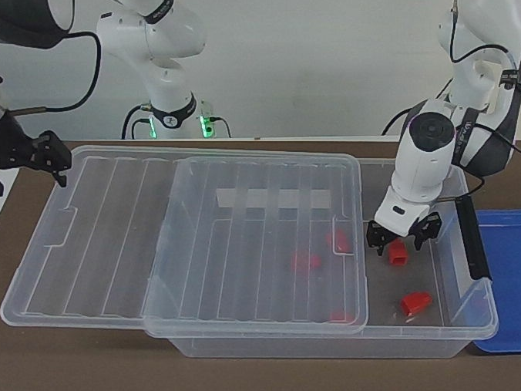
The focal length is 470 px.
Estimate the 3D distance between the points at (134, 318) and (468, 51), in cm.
75.5
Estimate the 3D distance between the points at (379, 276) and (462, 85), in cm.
57.9
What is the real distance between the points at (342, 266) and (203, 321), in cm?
24.8
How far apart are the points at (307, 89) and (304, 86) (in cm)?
1.6
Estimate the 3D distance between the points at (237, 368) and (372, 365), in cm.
25.5
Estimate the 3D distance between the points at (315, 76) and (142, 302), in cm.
130.9
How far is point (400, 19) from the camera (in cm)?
164.6
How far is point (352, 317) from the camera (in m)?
0.77
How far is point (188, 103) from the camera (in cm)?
127.8
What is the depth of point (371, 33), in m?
1.69
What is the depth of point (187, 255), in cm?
82.4
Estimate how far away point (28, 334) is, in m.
0.92
